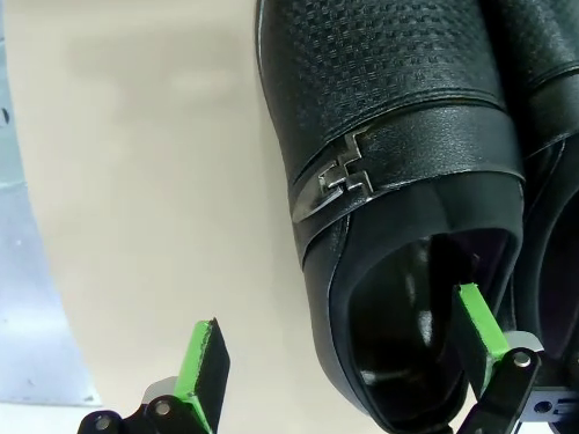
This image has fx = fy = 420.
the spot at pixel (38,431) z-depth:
140cm
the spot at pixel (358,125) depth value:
13cm
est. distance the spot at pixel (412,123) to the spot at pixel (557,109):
6cm
